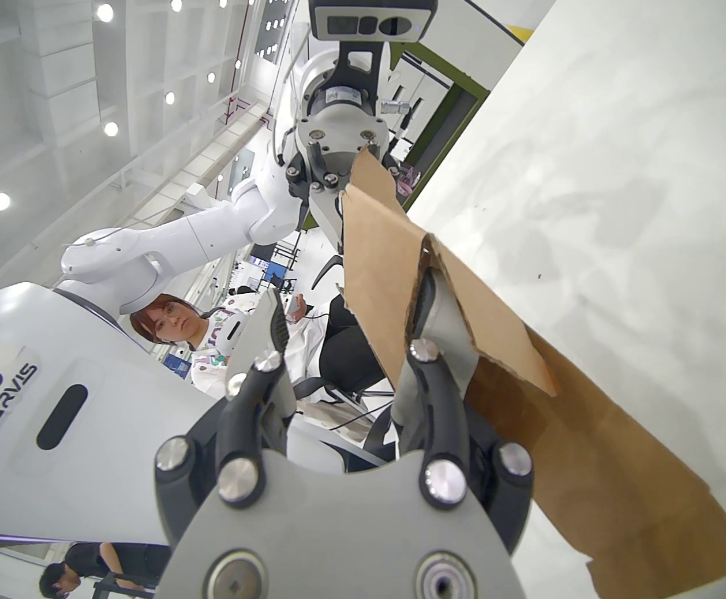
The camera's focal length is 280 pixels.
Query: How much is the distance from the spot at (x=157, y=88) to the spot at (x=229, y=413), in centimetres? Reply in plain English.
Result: The real-world distance between the spot at (x=157, y=88) and the spot at (x=229, y=413) is approximately 646.6 cm.
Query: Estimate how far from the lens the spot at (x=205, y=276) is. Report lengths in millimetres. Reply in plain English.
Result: Relative to the camera, the spot at (x=205, y=276) sits at a depth of 5454 mm.
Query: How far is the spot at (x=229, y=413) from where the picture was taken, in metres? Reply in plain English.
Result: Relative to the camera, the spot at (x=229, y=413) sits at a depth of 0.071 m.
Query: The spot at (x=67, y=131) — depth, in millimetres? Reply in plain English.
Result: Seen from the camera, the spot at (x=67, y=131) lies at a depth of 3270 mm.
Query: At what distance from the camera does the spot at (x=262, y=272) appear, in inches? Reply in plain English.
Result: Measured from the camera, the spot at (x=262, y=272) is 218.9 in away.
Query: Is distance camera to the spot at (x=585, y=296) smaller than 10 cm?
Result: No
